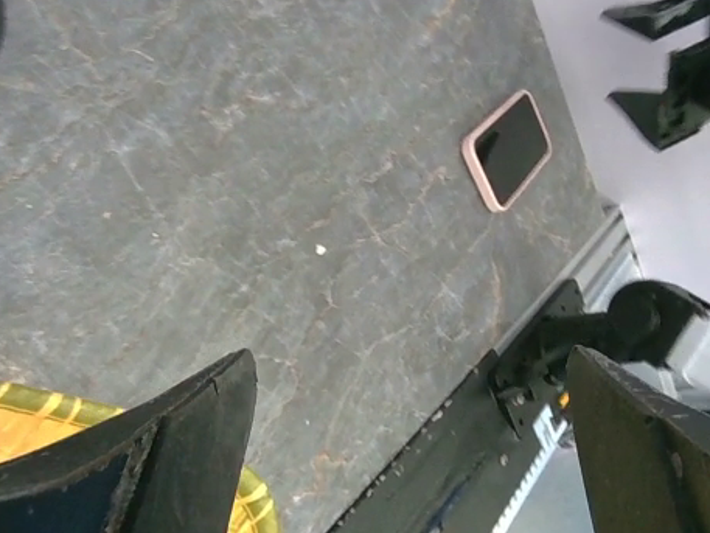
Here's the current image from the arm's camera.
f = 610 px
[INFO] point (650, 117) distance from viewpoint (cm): 55
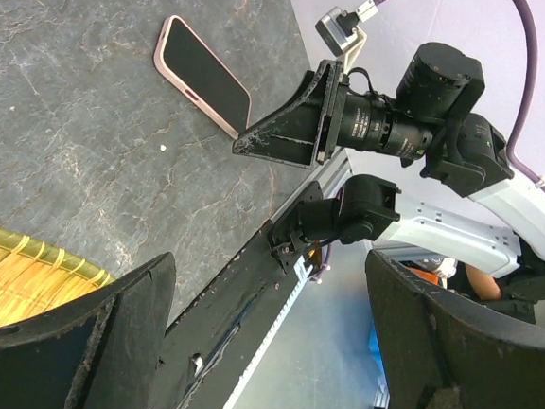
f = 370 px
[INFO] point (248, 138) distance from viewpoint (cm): 36
